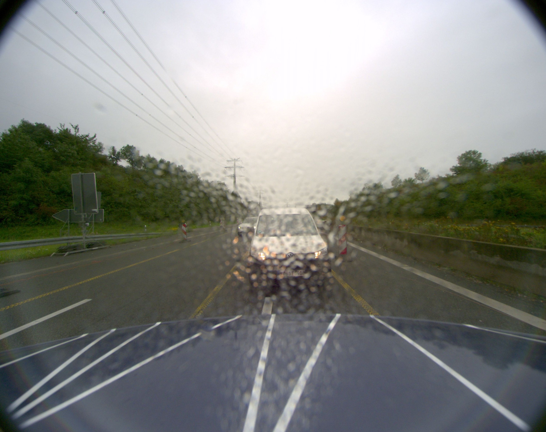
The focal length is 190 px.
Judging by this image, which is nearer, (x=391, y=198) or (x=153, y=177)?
(x=153, y=177)

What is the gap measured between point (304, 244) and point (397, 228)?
6.05 metres

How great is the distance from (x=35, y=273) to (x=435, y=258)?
12.6 metres

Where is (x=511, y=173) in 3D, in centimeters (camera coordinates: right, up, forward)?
(5388, 1021, 4357)

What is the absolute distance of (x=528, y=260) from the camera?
3.51 meters

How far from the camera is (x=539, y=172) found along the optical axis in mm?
40817

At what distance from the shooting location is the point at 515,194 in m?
36.9

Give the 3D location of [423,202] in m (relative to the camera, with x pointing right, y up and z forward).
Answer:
(37.26, 3.86, 47.65)

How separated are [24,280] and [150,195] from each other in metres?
30.5

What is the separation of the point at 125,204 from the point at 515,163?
95.0 meters

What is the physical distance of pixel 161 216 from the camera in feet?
103

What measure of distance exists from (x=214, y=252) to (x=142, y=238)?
954 centimetres

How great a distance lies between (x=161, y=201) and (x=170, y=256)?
3006cm

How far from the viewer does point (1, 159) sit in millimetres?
21504

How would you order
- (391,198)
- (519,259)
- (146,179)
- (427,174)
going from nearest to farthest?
(519,259) < (146,179) < (391,198) < (427,174)

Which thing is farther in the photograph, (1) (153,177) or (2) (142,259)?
(1) (153,177)

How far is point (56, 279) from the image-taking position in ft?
18.4

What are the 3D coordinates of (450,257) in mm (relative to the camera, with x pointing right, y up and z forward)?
(4723, -1059, 5133)

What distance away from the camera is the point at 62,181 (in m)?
23.4

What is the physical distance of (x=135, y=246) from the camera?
39.3 ft

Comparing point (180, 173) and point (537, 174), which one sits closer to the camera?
point (537, 174)

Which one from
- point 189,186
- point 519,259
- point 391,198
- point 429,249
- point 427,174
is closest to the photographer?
point 519,259

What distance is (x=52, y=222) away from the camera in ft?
70.4
